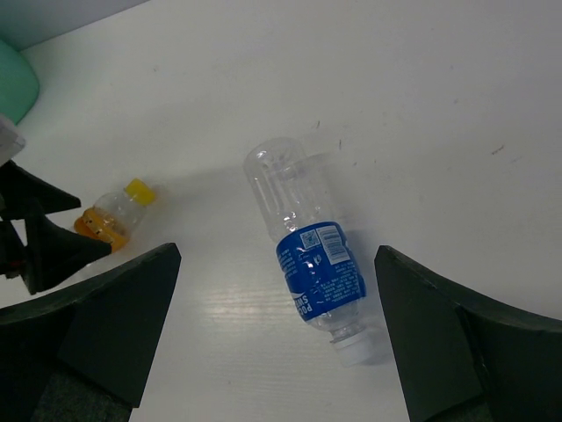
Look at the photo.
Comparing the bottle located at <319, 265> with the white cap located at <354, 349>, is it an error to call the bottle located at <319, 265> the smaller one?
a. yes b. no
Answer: a
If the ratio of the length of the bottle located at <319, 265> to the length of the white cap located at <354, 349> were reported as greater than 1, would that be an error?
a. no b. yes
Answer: a
